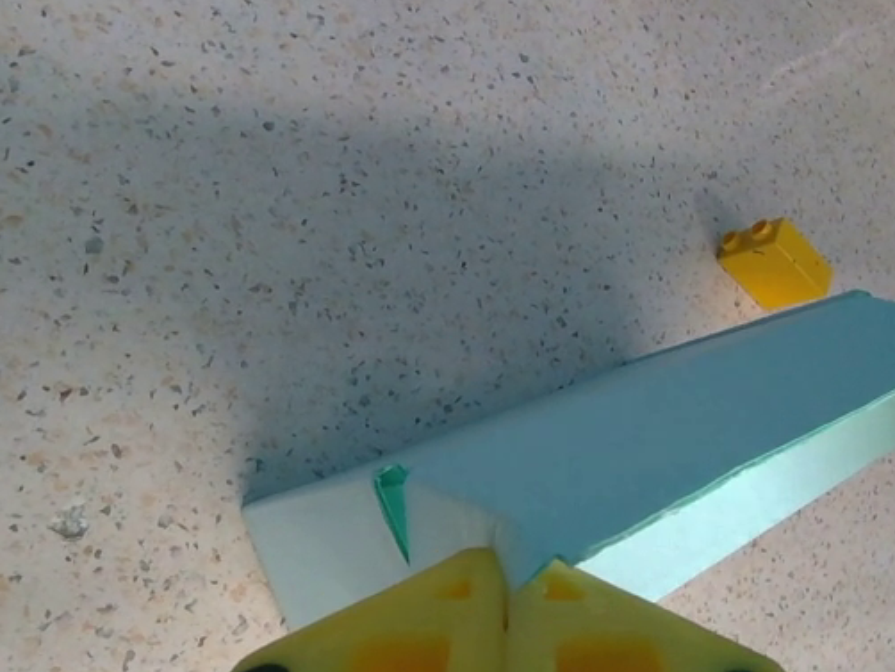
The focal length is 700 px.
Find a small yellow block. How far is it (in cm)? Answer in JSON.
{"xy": [771, 259], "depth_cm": 29.7}
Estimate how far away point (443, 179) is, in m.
0.24
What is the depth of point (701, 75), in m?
0.33
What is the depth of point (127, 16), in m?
0.20
